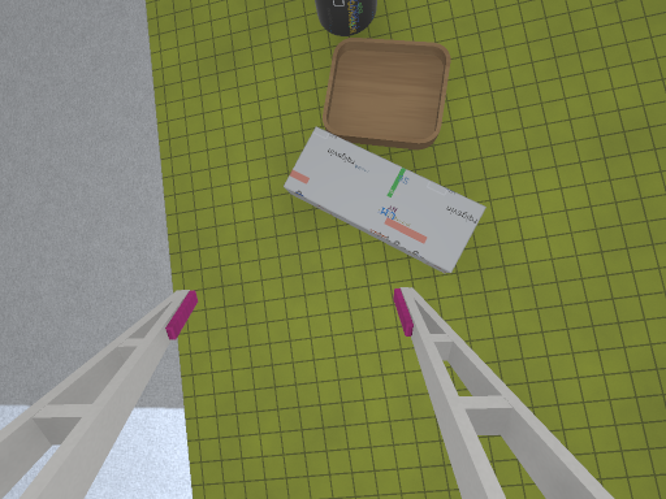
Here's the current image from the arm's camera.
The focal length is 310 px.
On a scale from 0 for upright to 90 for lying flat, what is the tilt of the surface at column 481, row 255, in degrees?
90 degrees
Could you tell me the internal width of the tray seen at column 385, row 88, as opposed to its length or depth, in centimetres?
7.9cm
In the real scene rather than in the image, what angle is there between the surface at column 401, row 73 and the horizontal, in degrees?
0 degrees
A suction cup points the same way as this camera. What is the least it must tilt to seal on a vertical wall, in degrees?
82 degrees
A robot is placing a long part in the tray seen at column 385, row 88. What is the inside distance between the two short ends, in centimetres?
9.1cm
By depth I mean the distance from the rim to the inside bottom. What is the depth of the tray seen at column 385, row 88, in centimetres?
1.0cm
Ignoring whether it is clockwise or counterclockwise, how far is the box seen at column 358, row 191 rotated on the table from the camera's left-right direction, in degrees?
29 degrees
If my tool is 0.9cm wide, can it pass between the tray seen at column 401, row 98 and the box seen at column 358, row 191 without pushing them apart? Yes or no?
no
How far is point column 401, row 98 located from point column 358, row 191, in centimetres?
9.6cm
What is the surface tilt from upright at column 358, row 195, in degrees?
90 degrees
